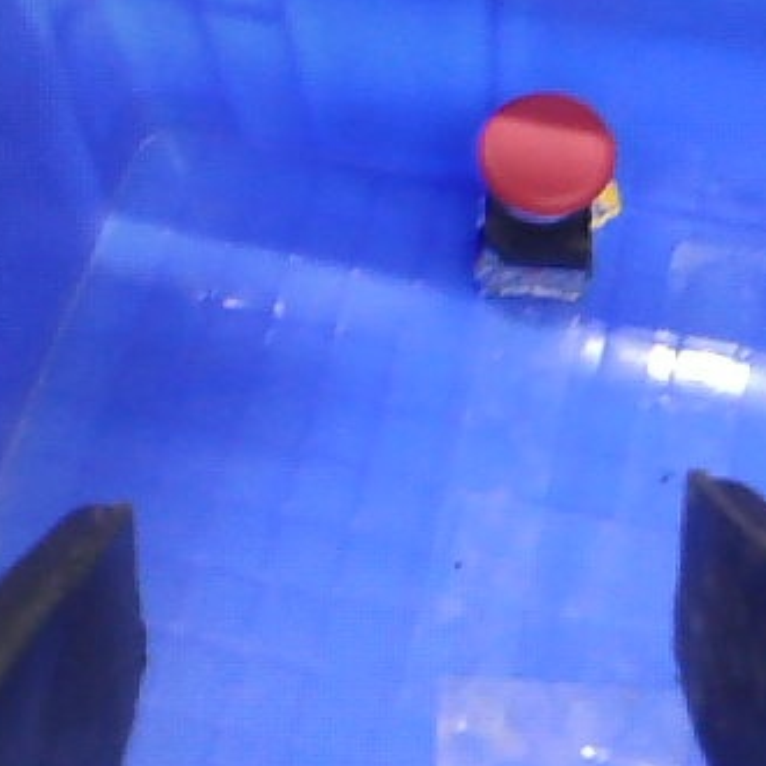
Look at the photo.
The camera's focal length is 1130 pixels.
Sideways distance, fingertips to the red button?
right 42 mm
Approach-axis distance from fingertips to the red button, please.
199 mm
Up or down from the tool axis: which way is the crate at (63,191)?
down
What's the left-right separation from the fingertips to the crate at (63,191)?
left 105 mm
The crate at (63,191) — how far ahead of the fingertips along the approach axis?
251 mm
